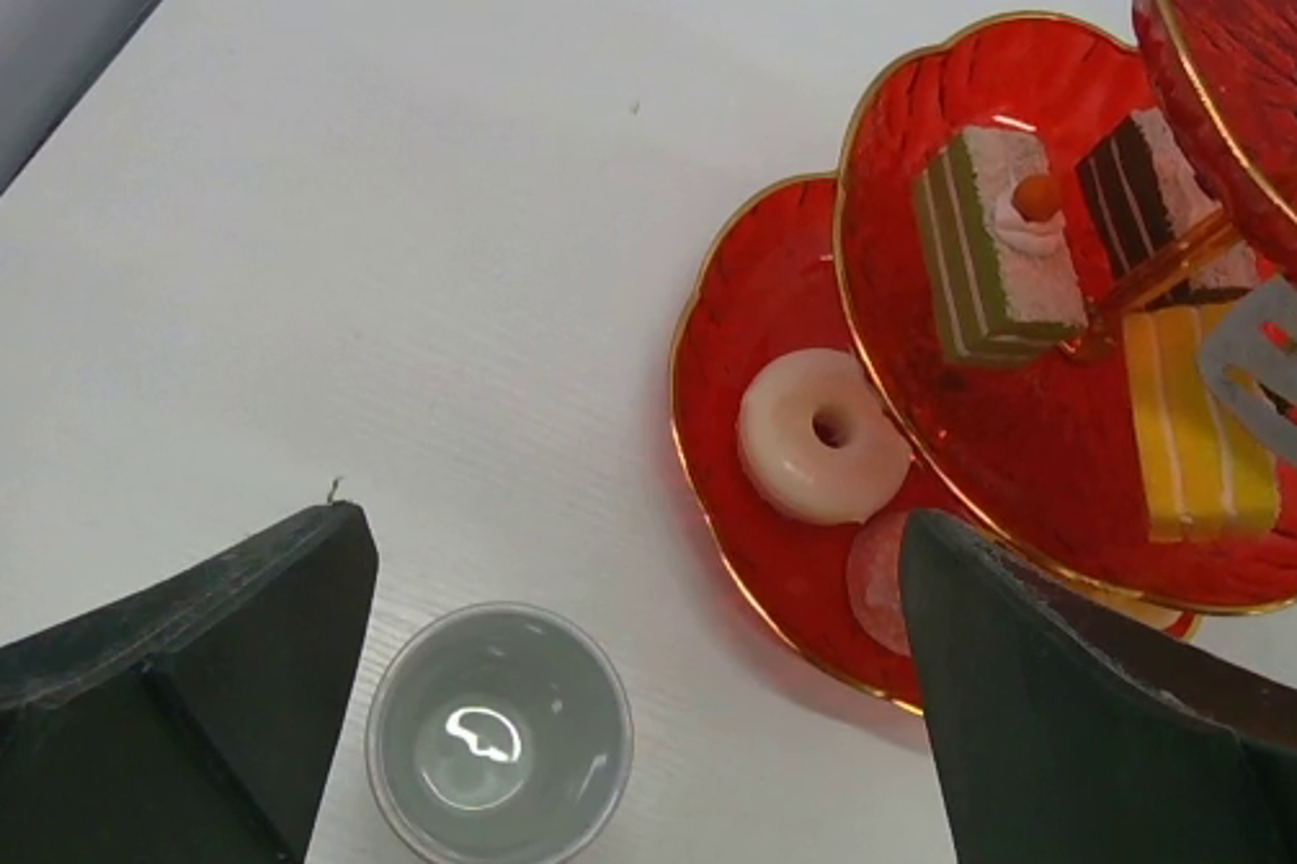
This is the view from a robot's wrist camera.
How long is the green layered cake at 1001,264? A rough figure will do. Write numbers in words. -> Three inches.
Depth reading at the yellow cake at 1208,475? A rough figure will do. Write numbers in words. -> Eleven inches.
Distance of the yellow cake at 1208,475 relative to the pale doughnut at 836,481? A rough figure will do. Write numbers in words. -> Five inches.
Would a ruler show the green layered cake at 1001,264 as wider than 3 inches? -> No.
